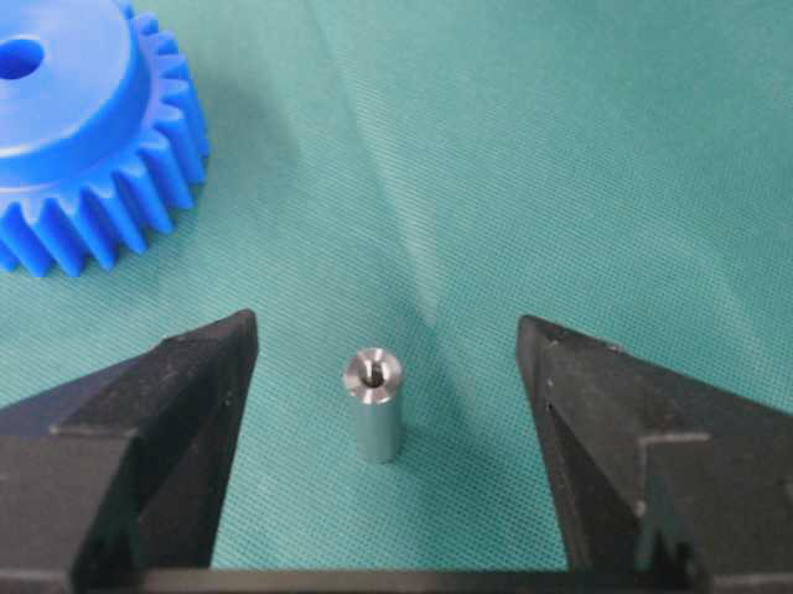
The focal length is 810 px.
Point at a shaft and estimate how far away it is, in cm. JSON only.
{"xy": [373, 406], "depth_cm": 16.3}
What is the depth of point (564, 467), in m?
0.134
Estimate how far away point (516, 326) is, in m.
0.217
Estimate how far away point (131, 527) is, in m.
0.098
